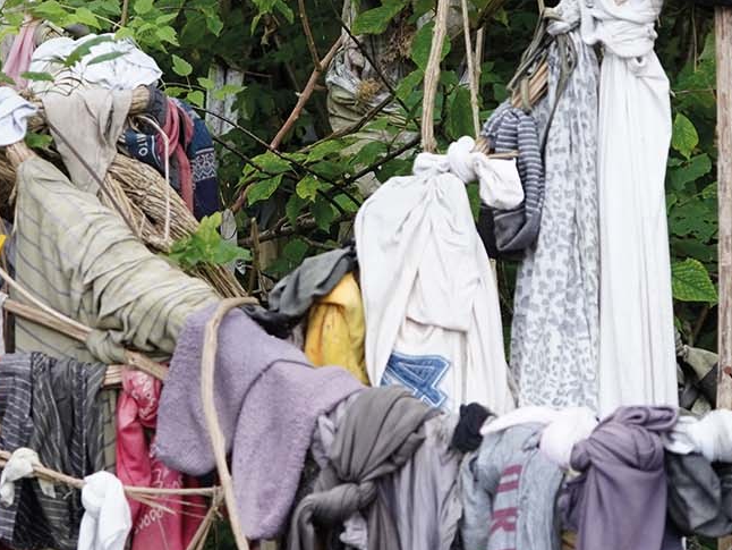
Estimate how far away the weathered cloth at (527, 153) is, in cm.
403.1
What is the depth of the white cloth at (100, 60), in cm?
477.7
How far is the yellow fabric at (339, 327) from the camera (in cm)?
399.5
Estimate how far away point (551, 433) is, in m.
3.342
